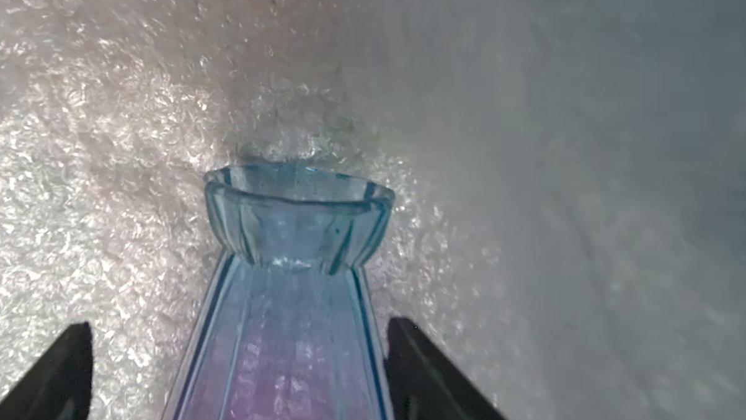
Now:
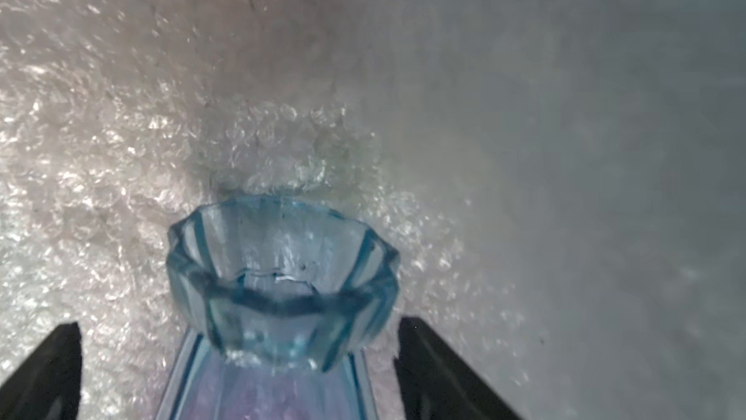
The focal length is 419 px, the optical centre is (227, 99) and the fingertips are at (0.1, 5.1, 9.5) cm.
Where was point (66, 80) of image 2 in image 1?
[127, 52]
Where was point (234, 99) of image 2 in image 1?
[258, 75]
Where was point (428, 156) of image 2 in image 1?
[418, 132]
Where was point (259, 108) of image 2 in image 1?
[278, 84]
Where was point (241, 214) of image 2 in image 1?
[262, 178]
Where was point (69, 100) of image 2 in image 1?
[129, 68]
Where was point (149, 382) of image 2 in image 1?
[179, 333]
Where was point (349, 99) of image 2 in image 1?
[352, 78]
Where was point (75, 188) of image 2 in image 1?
[126, 147]
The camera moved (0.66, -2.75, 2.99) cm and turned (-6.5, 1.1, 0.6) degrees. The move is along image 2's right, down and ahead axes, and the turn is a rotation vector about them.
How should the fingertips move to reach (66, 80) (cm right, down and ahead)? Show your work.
Same point in image 1: (127, 52)
Lens distortion: small
With the camera's turn undone = (127, 52) rotated by (6.5, -1.1, -0.6) degrees = (116, 4)
Parallax in y = 4 - 80 = -76 px
Pixels from centre = 4 - 99 = -95 px
Depth = (focal length * move down - pixels from centre * move ahead) / parallax = (419 * (-2.75) - (-95) * 2.99) / (-76) = (-1152.25 - (-284.05)) / (-76) = -868.2 / (-76) = 11.4 cm
Right of the camera = (x - centre x) * depth / focal length = (66 - 227) * 11.4 / 419 = -4.4 cm
Down from the camera = (y - centre y) * depth / focal length = (80 - 99) * 11.4 / 419 = -0.5 cm
From the fingertips = (right, down, depth) - fingertips = (-4.4, -0.5, 11.4) - (0.1, 5.1, 9.5) = (-4.5, -5.6, 1.9) cm
Between the fingers? no
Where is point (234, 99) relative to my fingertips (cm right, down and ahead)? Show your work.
Same point in image 1: (258, 75)
Lens distortion: small
With the camera's turn undone = (258, 75) rotated by (6.5, -1.1, -0.6) degrees = (250, 27)
Parallax in y = 27 - 99 = -72 px
Pixels from centre = 27 - 99 = -72 px
Depth = (focal length * move down - pixels from centre * move ahead) / parallax = (419 * (-2.75) - (-72) * 2.99) / (-72) = (-1152.25 - (-215.28)) / (-72) = -936.97 / (-72) = 13.0 cm
Right of the camera = (x - centre x) * depth / focal length = (234 - 227) * 13.0 / 419 = 0.2 cm
Down from the camera = (y - centre y) * depth / focal length = (99 - 99) * 13.0 / 419 = 0.0 cm
From the fingertips = (right, down, depth) - fingertips = (0.2, 0.0, 13.0) - (0.1, 5.1, 9.5) = (0.1, -5.1, 3.5) cm
Between the fingers? no
